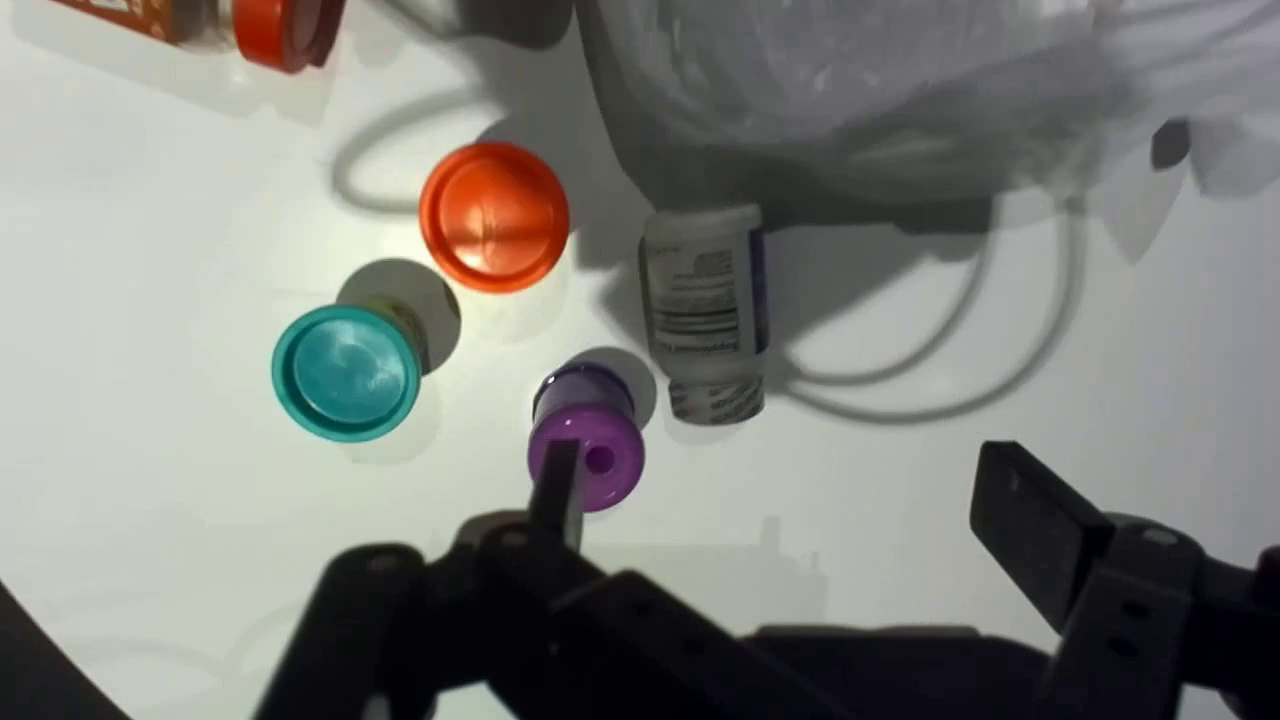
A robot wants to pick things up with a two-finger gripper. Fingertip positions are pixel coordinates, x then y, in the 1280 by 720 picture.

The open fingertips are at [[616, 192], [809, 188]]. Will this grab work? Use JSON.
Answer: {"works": false, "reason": "slips"}

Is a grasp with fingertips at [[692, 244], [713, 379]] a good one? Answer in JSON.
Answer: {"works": false, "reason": "too_narrow"}

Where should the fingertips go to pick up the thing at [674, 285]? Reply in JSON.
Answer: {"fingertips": [[622, 318], [782, 297]]}

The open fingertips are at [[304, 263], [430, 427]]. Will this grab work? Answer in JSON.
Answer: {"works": true}

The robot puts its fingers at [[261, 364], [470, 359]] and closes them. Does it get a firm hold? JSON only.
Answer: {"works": true}

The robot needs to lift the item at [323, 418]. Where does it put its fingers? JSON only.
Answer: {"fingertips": [[286, 291], [441, 408]]}

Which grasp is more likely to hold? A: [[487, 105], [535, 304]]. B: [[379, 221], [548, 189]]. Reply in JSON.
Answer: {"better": "A", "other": "finger_hits_object"}

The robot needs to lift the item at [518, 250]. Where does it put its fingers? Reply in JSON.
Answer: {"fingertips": [[416, 150], [579, 266]]}

